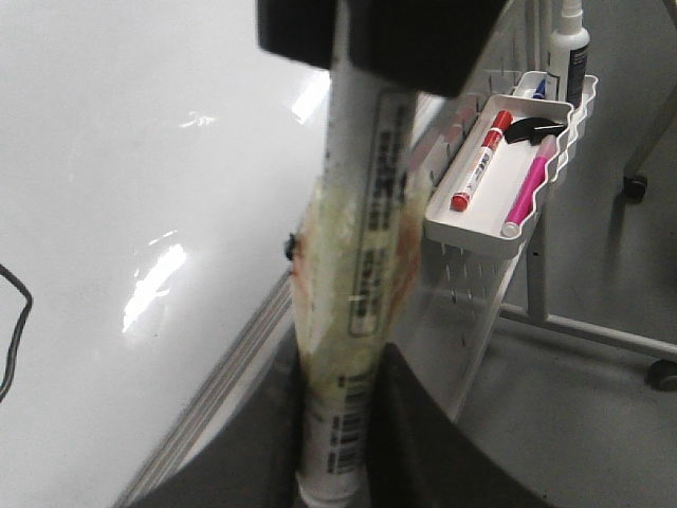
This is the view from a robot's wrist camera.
* **camera-to-white tray at column 497, row 211 distance (millimeters):** 468
* **greater camera distance (the surface at column 287, row 33, the surface at column 526, row 463):** surface at column 526, row 463
* **camera range gap the surface at column 620, row 258 over the surface at column 561, row 39 (millimeters):** 620
* **direct distance the white tray at column 497, row 211–the surface at column 179, row 198 (millimeters):** 320
* **the surface at column 179, row 198 depth (from camera) (millimeters):** 228
* **depth to the surface at column 294, row 472 (millimeters):** 86
* **distance from the surface at column 294, row 472 to the surface at column 287, row 33 (millimeters):** 71
* **the surface at column 526, row 463 to the surface at column 561, row 39 dist (millimeters):** 726
